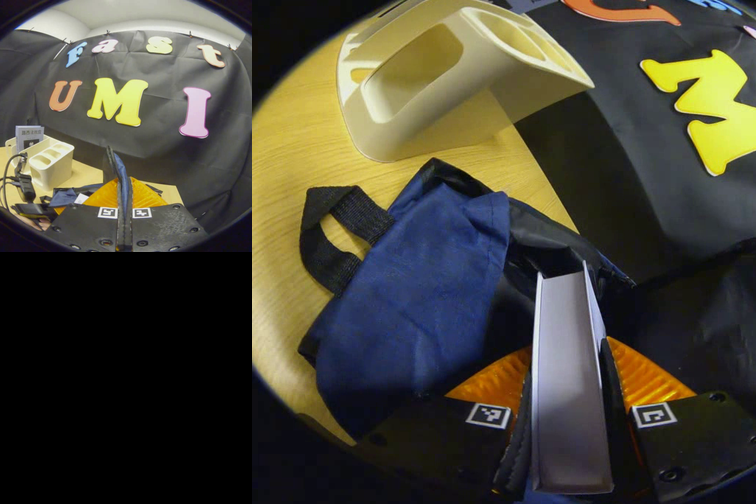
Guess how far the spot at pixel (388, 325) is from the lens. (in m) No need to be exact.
0.11
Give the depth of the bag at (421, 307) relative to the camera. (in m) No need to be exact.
0.13
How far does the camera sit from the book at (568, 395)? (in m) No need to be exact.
0.09
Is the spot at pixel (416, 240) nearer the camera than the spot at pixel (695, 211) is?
yes
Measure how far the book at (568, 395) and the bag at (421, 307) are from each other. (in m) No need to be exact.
0.10
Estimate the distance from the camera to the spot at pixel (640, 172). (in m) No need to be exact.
0.39
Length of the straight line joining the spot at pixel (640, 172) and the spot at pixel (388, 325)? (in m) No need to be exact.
0.50
